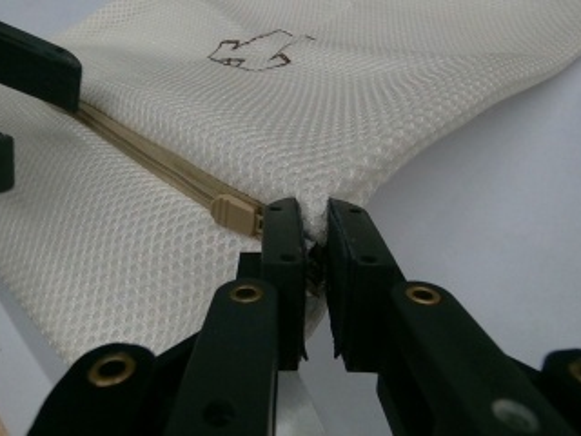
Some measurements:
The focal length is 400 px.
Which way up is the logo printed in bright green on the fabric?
There is no bright green logo; the mark on the fabric is a dark brownish outline.
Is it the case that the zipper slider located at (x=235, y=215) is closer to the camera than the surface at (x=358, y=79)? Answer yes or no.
Yes.
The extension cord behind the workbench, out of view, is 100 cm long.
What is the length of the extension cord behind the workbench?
The extension cord is 100 cm long.
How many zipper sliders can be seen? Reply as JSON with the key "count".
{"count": 1}
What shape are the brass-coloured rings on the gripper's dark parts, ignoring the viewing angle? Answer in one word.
Round
